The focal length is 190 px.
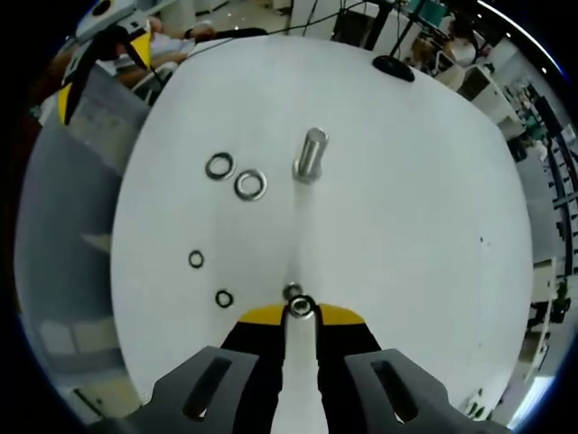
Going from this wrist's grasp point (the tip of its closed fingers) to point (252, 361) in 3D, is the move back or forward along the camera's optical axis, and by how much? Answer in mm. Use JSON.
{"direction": "back", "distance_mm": 71}

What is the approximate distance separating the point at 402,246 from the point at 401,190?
0.234ft

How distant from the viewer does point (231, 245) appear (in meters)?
0.180

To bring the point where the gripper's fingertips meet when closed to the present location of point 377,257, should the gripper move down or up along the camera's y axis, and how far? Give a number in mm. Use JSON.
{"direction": "up", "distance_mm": 22}

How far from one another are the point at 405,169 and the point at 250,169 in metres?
0.202

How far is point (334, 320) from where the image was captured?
85 millimetres

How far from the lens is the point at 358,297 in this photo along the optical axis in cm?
18.1

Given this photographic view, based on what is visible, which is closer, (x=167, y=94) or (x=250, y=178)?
(x=250, y=178)

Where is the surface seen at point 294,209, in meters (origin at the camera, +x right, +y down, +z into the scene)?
(0.000, -0.012, 0.195)

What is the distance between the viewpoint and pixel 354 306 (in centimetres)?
17.8

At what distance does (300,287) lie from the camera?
0.581ft

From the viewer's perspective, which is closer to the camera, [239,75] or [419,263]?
[419,263]

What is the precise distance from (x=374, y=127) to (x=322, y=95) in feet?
0.294

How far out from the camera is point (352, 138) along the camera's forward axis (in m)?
0.224

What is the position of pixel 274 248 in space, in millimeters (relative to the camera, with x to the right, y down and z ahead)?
(-21, 27, 184)

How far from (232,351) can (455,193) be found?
1.142 ft

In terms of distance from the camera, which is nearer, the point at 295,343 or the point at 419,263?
the point at 295,343

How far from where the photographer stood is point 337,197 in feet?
0.664

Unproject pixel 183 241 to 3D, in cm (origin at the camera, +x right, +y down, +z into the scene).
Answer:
(-11.6, 2.2, 17.5)

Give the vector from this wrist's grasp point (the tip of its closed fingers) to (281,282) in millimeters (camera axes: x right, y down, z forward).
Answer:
(-17, -3, 52)

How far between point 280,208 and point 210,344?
0.163m

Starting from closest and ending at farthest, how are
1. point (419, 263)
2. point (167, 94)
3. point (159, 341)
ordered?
point (159, 341)
point (419, 263)
point (167, 94)

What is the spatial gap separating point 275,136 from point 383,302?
0.227 m

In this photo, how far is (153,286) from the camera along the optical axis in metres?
0.160

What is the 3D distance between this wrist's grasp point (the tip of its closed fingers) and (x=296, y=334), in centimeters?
6.6

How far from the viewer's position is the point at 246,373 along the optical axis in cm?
4.6

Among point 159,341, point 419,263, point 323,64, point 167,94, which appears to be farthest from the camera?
point 323,64
